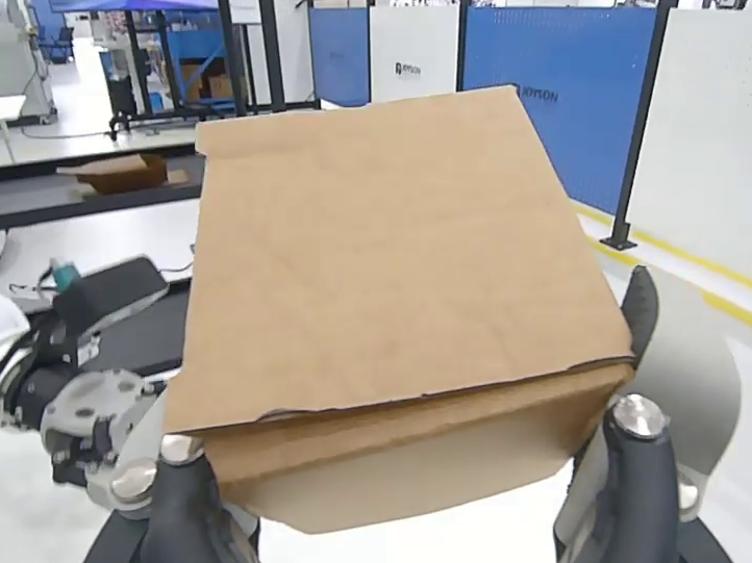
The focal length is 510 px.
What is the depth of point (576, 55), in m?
2.71
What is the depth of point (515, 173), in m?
0.12
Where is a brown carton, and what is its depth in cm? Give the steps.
Location: (404, 335)
Edge pixels: (185, 336), (607, 286)
Size in pixels = √((607 − 185)² + (336 − 286)²) = 425 px
True size ≈ 8.1 cm
Depth = focal length × true size ÷ size in pixels = 510 × 8.1 ÷ 425 = 9.7 cm
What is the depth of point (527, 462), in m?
0.11
